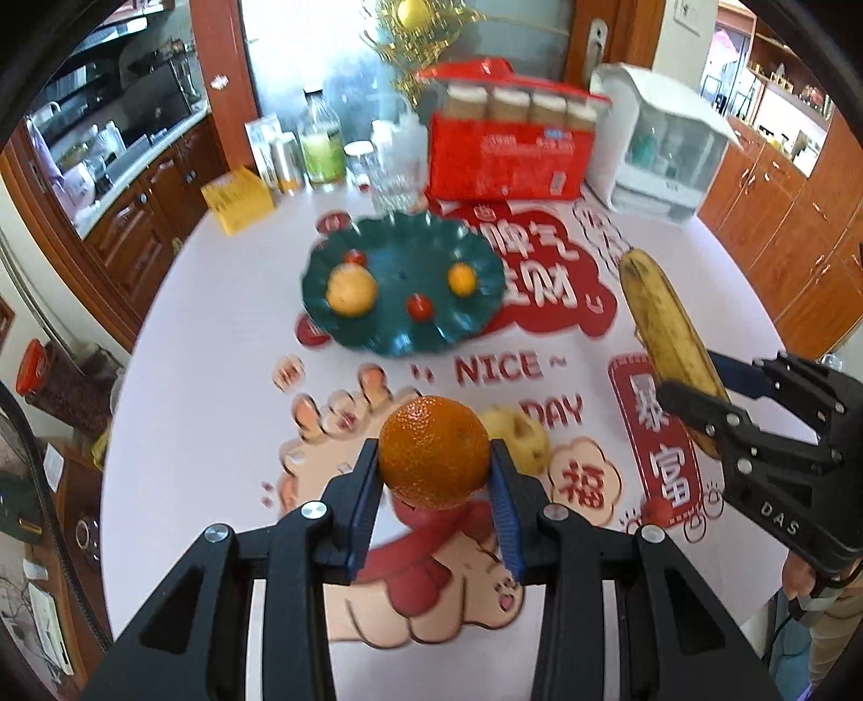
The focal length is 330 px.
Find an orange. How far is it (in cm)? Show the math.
Pixel: (432, 446)
Edge pixels: (378, 452), (490, 452)
Apparent size = 490 - 378 = 112 px
Real size ≈ 3.7 cm
Distance from the camera = focal length · real size / apparent size = 330 · 3.7 / 112 = 10.9 cm
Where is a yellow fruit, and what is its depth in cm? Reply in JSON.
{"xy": [459, 278], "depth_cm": 36.1}
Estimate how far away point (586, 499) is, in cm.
27.0
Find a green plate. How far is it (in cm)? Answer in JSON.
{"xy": [411, 252], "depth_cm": 41.4}
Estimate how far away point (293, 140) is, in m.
0.441
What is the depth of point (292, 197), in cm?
51.3
